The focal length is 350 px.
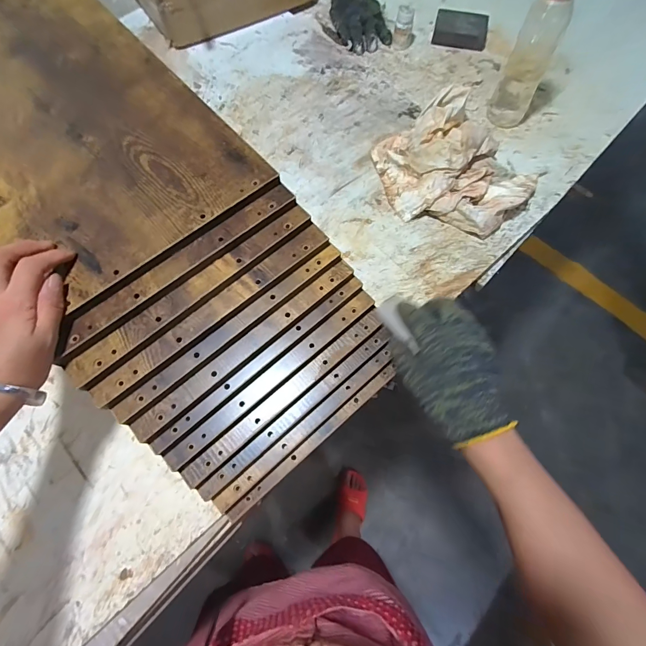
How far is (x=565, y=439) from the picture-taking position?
125.5 centimetres

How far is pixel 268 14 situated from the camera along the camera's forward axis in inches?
27.59

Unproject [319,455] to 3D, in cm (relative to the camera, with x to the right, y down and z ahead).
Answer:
(-1.4, 46.4, 123.0)

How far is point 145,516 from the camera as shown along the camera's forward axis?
38.2 centimetres

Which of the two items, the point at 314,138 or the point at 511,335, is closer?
the point at 314,138

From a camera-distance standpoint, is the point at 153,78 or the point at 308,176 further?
the point at 308,176

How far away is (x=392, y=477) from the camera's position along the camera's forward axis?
1.220m

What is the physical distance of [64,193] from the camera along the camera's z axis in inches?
13.84

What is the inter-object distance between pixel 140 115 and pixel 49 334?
0.260 meters

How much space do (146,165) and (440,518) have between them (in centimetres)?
125.8

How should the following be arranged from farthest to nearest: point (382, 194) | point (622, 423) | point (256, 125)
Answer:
point (622, 423)
point (256, 125)
point (382, 194)

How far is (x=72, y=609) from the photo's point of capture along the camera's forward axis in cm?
35.3

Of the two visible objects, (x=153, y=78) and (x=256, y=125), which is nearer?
(x=153, y=78)

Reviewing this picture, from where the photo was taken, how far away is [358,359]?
0.409 metres

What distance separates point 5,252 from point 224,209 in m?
0.182

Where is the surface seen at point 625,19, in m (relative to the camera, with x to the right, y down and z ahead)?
(0.615, -0.618, 0.714)

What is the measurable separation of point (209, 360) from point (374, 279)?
25.0 cm

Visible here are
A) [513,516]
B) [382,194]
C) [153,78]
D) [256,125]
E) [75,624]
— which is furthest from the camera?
[256,125]

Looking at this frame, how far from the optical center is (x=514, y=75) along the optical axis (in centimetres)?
55.0

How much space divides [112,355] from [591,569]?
0.425 m

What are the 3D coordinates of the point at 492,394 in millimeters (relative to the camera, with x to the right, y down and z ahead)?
(161, 68, 332)

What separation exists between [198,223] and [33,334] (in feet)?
0.543

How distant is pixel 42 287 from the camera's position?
293 millimetres
